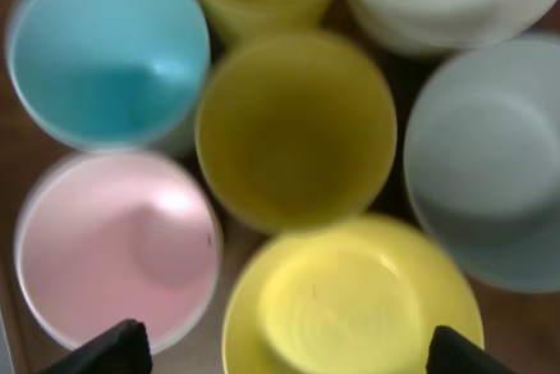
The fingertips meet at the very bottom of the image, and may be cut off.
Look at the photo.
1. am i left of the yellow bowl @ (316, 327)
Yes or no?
yes
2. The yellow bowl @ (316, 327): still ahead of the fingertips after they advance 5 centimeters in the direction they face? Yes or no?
yes
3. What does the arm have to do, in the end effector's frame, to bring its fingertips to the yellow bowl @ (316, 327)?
1.8 centimeters right / 8.6 centimeters down / 11.0 centimeters forward
